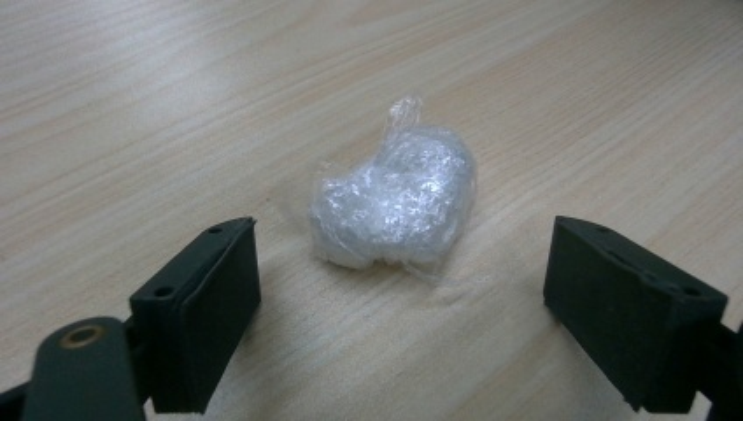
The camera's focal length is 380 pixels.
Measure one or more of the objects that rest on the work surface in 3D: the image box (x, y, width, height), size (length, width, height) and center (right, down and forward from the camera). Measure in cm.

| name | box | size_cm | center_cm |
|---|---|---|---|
| clear plastic wrap bundle | [310, 96, 165, 172] | [6.8, 3.7, 2.2] | [1.2, -1.2, 11.0] |

